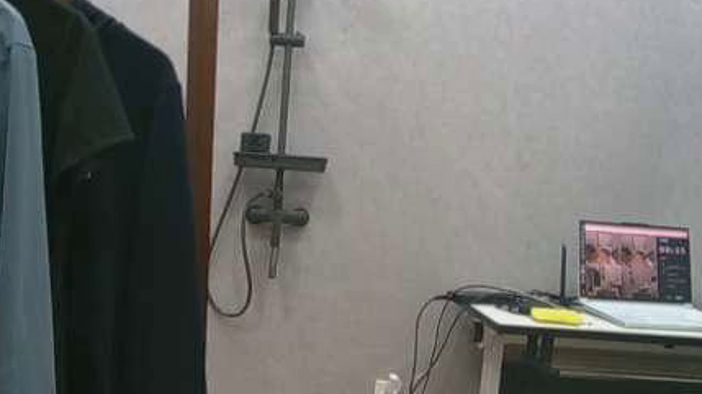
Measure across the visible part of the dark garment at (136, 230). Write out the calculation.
Physical size ~ 14.7 cm
Edges: (74, 230), (193, 230)
Size in pixels = 193 - 74 = 119 px
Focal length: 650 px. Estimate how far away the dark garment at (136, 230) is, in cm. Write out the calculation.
Depth = focal length * physical size / size in pixels = 650 * 14.7 / 119 = 80.3 cm
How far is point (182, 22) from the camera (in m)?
1.896
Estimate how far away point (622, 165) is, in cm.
194.7
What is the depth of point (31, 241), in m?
0.659
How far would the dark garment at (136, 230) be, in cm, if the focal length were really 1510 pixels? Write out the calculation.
Depth = focal length * physical size / size in pixels = 1510 * 14.7 / 119 = 186.5 cm
